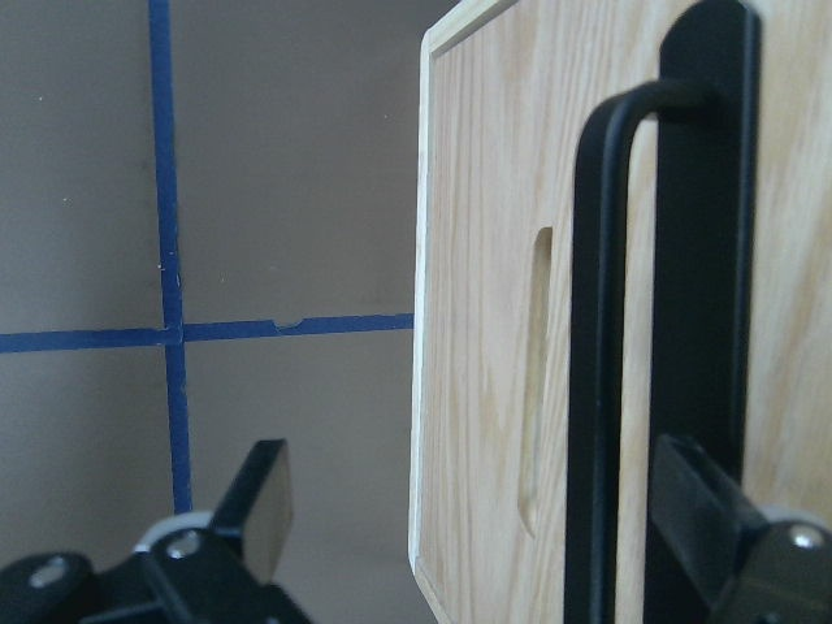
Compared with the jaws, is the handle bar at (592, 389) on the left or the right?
Horizontally, the handle bar at (592, 389) is offset from the gripper to the right.
